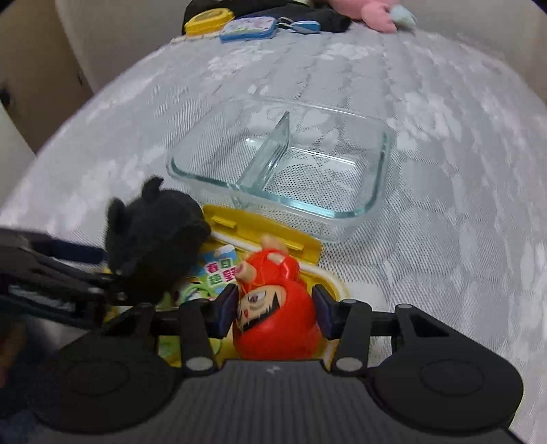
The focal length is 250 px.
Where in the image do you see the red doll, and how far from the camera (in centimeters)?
[274, 307], 11.4 centimeters

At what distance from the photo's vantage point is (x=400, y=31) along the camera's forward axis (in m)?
0.610

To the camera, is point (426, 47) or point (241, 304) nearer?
point (241, 304)

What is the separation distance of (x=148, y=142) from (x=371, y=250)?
32.2 centimetres

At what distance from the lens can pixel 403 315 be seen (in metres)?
0.080

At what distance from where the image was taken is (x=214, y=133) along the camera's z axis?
0.316m

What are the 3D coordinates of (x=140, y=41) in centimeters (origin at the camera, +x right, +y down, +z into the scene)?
(-89.7, -128.2, 119.4)

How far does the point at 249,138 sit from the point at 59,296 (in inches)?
10.78

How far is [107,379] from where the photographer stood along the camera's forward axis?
0.140ft

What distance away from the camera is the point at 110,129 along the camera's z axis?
0.367 metres

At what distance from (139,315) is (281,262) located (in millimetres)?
84

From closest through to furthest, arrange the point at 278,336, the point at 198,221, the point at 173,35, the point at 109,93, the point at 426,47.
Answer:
1. the point at 278,336
2. the point at 198,221
3. the point at 109,93
4. the point at 426,47
5. the point at 173,35

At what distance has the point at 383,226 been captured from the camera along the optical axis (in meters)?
0.223

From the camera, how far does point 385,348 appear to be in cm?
16.4

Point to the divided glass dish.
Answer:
(373,202)

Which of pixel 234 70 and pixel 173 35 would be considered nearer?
pixel 234 70

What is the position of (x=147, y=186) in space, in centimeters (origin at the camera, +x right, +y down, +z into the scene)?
(-9.8, -3.4, 18.1)

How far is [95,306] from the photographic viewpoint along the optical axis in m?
0.089

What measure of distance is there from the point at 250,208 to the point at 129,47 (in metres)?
1.918
